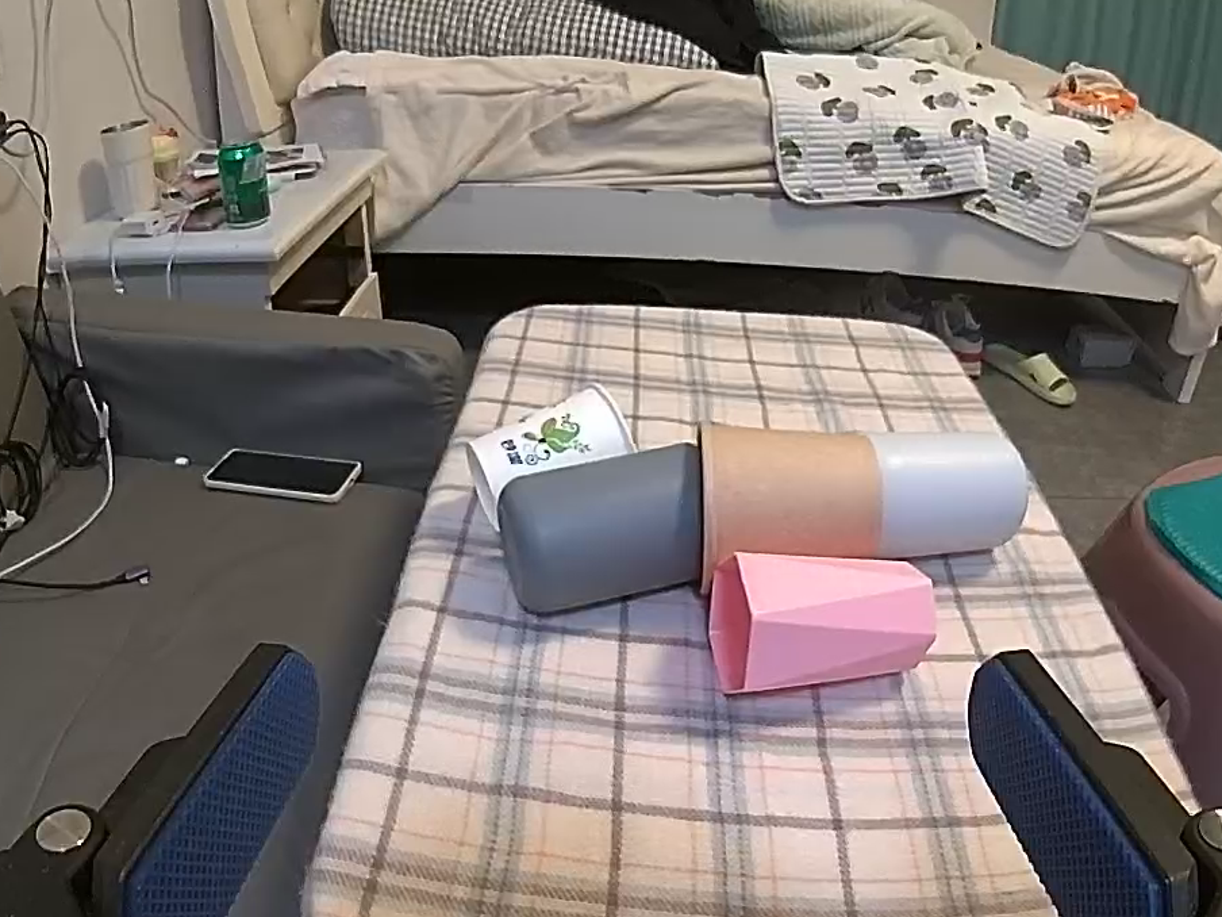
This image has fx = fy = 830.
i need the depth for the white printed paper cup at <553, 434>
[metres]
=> about 0.451 m
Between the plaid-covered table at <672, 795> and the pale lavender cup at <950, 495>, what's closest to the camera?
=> the plaid-covered table
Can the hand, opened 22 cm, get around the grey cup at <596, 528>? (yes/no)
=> yes
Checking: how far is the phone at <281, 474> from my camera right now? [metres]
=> about 0.813 m
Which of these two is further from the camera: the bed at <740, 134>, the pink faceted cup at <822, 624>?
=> the bed
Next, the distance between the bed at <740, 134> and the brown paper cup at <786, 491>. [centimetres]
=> about 118.7 cm
